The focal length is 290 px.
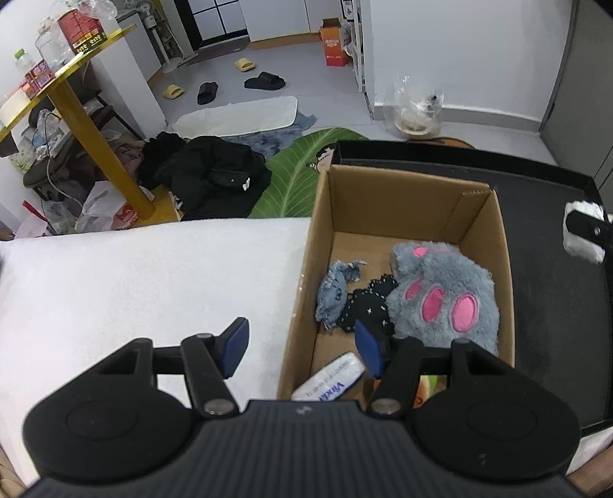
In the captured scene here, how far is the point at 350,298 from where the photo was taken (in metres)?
0.243

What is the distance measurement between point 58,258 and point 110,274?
175 millimetres

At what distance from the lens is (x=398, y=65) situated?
837 millimetres

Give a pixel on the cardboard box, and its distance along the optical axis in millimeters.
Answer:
(397, 207), 240 millimeters

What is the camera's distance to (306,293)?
18.2 centimetres

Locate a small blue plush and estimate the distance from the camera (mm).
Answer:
[337,290], 215 mm

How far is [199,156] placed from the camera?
2.651ft

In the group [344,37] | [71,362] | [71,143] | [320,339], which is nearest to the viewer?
[320,339]

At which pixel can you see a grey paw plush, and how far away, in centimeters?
(444, 295), 17.4 centimeters

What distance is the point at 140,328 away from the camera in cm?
28.3

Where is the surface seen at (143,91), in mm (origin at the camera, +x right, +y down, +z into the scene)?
(-782, -807, 1065)

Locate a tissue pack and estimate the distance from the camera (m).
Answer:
(333, 377), 0.163 m

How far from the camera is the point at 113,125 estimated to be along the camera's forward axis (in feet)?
3.271

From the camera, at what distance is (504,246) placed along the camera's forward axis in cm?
16.7

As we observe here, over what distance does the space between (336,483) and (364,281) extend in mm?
226

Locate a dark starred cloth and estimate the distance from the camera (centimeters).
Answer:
(369, 306), 23.5 centimeters

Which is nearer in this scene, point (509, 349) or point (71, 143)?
point (509, 349)

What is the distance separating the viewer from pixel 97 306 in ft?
1.003

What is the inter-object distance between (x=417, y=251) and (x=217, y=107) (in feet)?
4.654

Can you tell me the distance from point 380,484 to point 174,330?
0.940 ft

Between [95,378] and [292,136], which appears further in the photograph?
[292,136]

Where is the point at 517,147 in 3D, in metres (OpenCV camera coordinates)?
(0.921, -0.465, 0.902)
